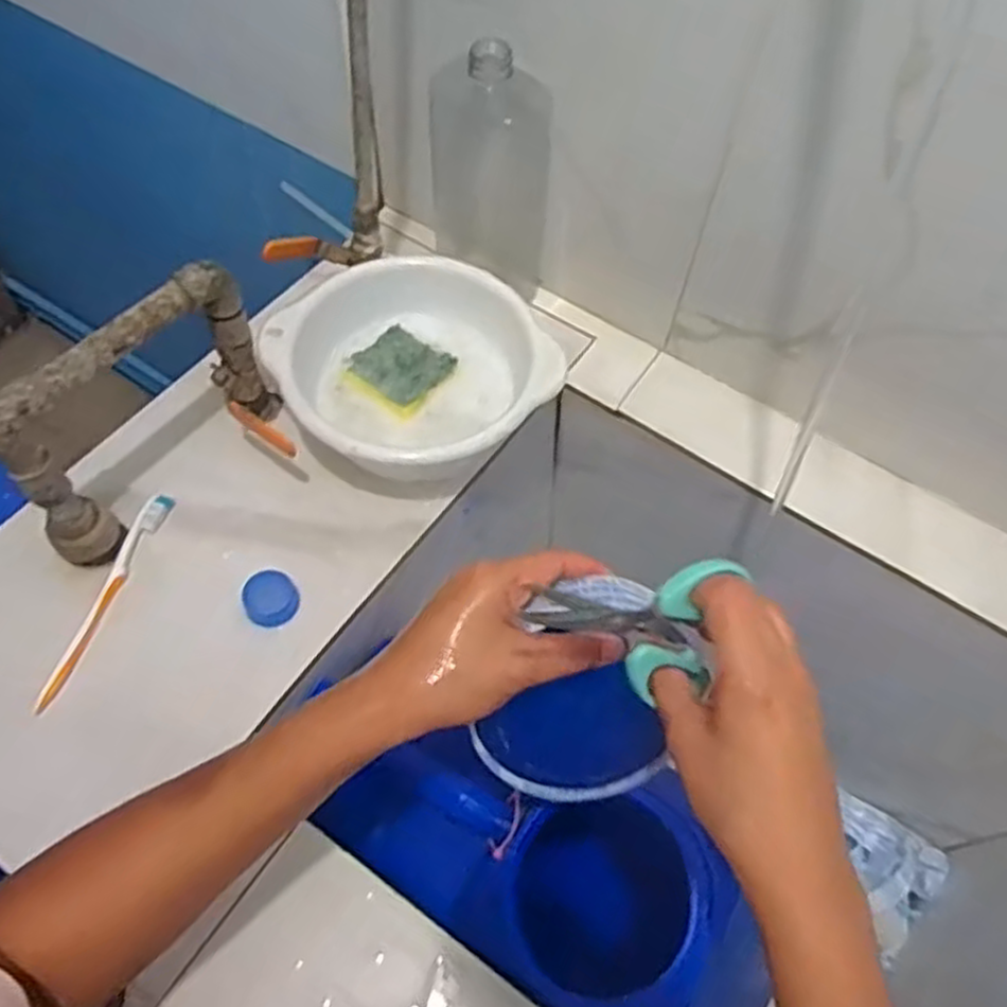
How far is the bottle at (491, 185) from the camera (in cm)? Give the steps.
Edges: (489, 38), (489, 272)
Real span ≈ 19.9 cm
Span in pixels = 272 - 38 = 234 px
Focal length ≈ 810 px
Depth = focal length × real span / span in pixels = 810 × 19.9 / 234 = 68.9 cm
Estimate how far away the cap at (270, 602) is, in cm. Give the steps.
Edges: (241, 598), (300, 598)
Real span ≈ 4.4 cm
Span in pixels = 300 - 241 = 59 px
Depth = focal length × real span / span in pixels = 810 × 4.4 / 59 = 60.4 cm
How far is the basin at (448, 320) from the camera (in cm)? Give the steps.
Edges: (313, 437), (509, 286)
Real span ≈ 20.3 cm
Span in pixels = √((509 - 313)² + (437 - 286)²) = 247 px
Depth = focal length × real span / span in pixels = 810 × 20.3 / 247 = 66.6 cm
